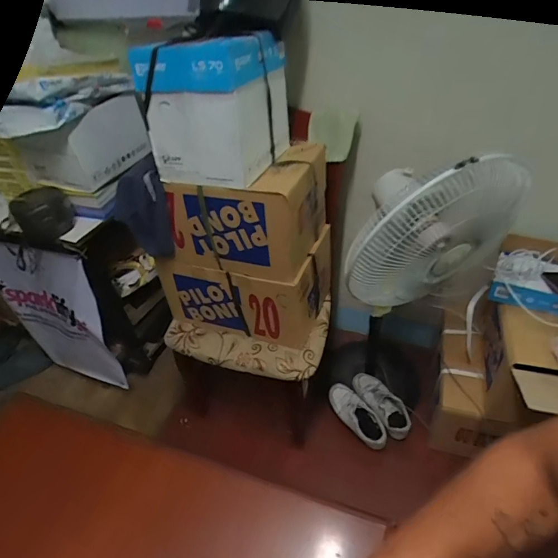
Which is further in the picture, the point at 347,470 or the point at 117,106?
the point at 347,470

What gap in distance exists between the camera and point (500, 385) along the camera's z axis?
101.9 cm

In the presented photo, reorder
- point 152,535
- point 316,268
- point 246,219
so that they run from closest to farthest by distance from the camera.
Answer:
point 152,535 < point 246,219 < point 316,268

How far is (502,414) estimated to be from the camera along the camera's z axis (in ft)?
3.521

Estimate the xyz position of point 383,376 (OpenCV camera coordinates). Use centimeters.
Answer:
(41.0, 38.6, 159.8)

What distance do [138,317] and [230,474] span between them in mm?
1008

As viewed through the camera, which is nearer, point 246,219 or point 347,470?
point 246,219

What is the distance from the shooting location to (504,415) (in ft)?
3.510

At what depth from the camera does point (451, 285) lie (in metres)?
1.222

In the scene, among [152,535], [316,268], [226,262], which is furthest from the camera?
[316,268]

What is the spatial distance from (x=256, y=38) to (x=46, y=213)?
0.772m

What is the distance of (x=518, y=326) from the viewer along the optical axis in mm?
1039

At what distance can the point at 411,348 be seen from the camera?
5.220ft

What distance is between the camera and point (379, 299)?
0.968 m

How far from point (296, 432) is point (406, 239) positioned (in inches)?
35.90

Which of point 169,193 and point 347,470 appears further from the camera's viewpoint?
point 347,470

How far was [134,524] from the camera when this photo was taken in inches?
20.98

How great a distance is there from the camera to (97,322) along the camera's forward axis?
4.481 ft

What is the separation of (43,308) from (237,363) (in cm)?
84.5

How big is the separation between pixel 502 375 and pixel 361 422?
1.642 ft

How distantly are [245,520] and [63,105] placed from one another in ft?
3.291

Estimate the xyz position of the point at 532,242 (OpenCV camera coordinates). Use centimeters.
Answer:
(68.4, -9.9, 109.5)

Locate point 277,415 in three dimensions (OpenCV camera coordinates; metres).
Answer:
(-0.007, 0.476, 1.409)
